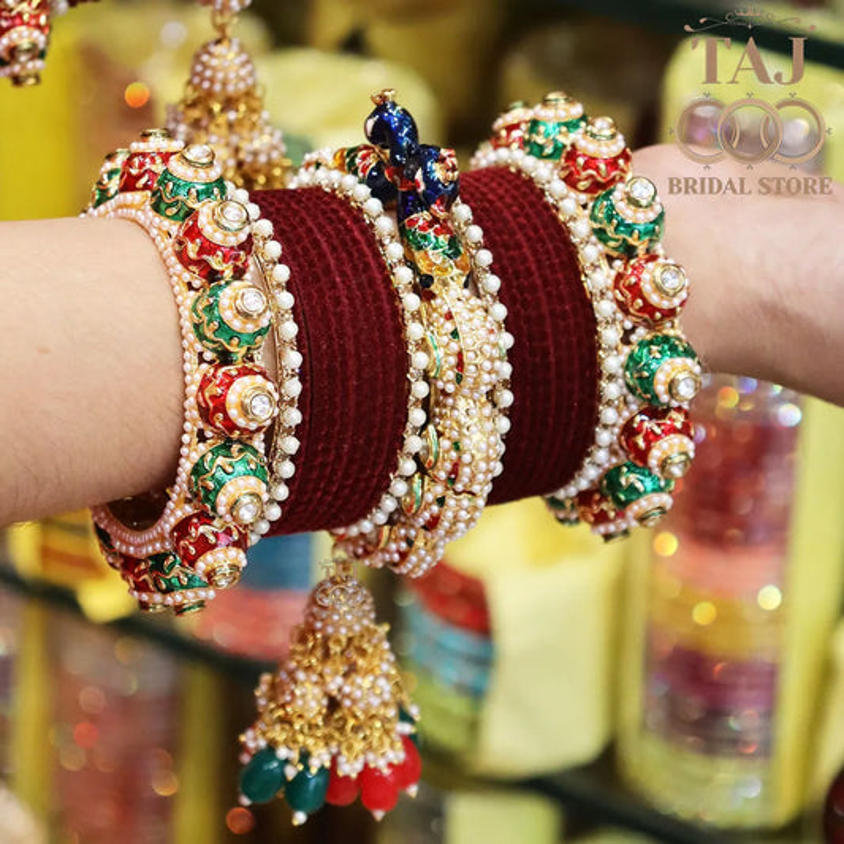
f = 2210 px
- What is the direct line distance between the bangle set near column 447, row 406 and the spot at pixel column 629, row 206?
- Around 4.7 centimeters, point to point.
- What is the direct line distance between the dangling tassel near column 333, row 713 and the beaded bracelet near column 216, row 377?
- Around 8.0 centimeters, point to point.
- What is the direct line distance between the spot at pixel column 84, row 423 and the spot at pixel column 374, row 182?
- Around 6.5 centimeters, point to point.
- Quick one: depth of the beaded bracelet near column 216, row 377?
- It's 34.2 centimeters away.
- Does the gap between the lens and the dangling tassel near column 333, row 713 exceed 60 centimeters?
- nope
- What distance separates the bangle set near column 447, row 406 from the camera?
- I'd say 36.0 centimeters.
